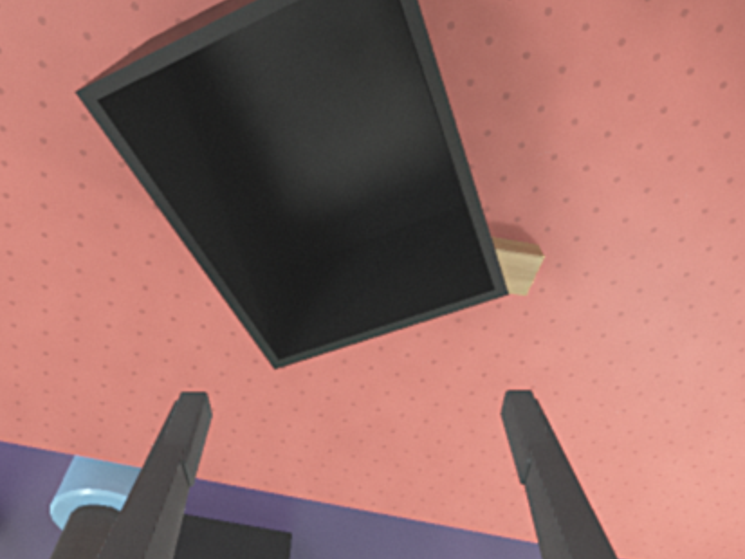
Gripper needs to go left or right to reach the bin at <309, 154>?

left

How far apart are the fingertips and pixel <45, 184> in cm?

27.2

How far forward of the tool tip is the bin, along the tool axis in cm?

20.1

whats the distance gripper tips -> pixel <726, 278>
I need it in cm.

33.1

